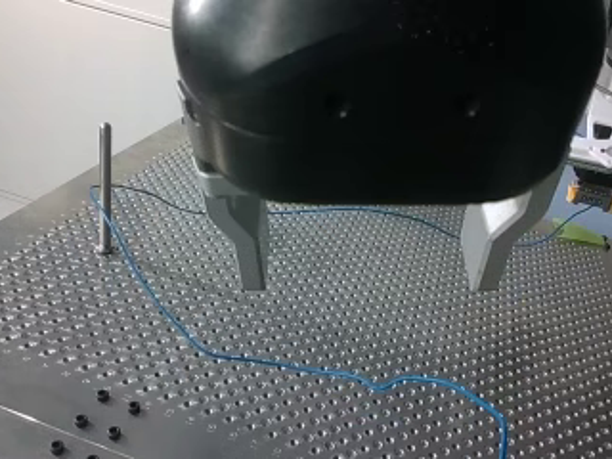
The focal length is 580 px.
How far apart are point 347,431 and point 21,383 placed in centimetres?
28.4

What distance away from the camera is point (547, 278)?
0.834 m

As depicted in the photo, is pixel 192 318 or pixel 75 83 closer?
pixel 192 318

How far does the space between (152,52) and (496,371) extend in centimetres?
129.6

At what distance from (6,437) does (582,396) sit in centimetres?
55.8

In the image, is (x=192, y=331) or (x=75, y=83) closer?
(x=192, y=331)

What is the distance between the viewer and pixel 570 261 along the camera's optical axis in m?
0.893

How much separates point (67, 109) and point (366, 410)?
150.6 centimetres

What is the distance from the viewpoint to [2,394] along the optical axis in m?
0.488

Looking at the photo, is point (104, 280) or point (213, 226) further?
point (213, 226)

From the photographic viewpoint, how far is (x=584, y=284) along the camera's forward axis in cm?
84.0

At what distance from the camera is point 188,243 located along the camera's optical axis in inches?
28.97

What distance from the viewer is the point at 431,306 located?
0.715 m

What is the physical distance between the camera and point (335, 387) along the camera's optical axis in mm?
565

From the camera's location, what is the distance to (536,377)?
63.4cm

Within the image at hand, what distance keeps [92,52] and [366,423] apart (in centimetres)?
143.4

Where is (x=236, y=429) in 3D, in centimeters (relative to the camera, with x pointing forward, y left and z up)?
(50.1, 6.0, -17.3)

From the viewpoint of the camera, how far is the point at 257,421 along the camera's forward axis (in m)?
0.512

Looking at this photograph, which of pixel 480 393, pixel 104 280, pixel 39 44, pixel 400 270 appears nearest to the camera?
pixel 480 393

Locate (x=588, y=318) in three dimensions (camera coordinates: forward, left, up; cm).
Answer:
(75.9, -37.4, -11.8)

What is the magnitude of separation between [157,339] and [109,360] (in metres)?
0.051

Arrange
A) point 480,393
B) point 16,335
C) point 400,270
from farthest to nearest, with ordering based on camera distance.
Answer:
point 400,270, point 480,393, point 16,335

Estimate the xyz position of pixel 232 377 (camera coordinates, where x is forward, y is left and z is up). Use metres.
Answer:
(0.552, 0.070, -0.141)
